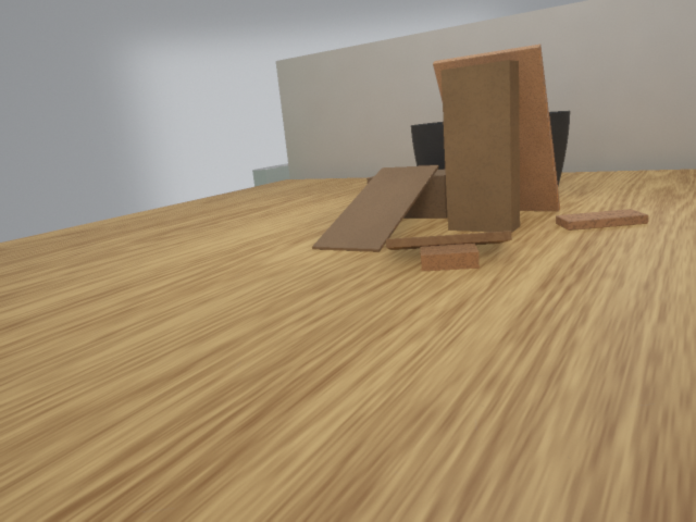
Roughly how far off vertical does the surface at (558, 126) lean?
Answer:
4°
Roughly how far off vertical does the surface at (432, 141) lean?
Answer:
4°
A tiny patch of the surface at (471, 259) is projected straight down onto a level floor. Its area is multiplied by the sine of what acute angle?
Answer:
0°
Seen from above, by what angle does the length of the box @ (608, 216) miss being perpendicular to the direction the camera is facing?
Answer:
1°
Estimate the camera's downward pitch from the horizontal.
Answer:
15°
